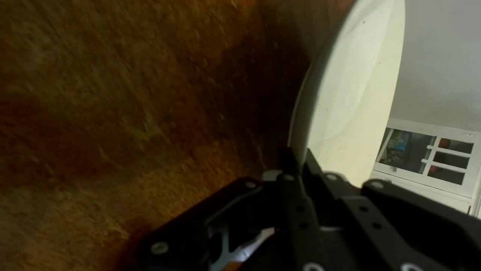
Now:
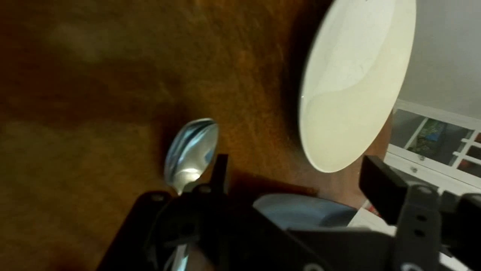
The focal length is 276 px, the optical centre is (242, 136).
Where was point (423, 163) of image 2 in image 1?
[396, 174]
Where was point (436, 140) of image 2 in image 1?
[403, 150]
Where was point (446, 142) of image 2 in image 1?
[414, 150]
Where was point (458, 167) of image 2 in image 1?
[428, 173]
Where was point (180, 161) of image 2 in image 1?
out of view
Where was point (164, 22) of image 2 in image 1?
[101, 149]
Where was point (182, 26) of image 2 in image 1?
[127, 146]
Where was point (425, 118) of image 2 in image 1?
[391, 129]
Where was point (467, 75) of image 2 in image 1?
[422, 87]
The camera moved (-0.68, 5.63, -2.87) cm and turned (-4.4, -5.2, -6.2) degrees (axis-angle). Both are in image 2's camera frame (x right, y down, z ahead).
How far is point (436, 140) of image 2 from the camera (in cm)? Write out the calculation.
Match in image 1: (403, 150)
Lens distortion: small
Without the rotation = (403, 150) rotated by (4.4, 5.2, 6.2) degrees = (436, 149)
Shift in y = 149 - 140 = 9 px, too small to triangulate
Depth by eye: about 200.0 cm
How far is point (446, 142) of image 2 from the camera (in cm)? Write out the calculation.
Match in image 1: (414, 150)
Lens distortion: small
Without the rotation = (414, 150) rotated by (4.4, 5.2, 6.2) degrees = (449, 150)
Shift in y = 150 - 142 = 8 px, too small to triangulate
Depth by eye: about 195.5 cm
